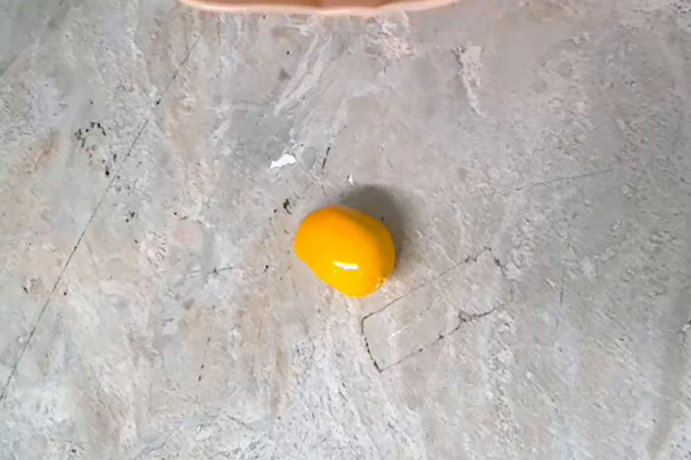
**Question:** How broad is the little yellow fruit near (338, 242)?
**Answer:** 3.3cm

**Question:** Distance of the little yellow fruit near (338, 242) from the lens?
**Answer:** 23.8cm

